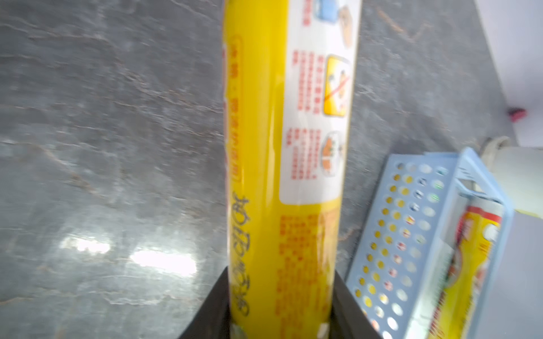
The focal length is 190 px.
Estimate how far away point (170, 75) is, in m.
0.14
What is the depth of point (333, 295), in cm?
7.6
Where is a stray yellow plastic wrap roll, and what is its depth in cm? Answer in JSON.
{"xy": [289, 43], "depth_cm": 4.9}
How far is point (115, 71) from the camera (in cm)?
12.8
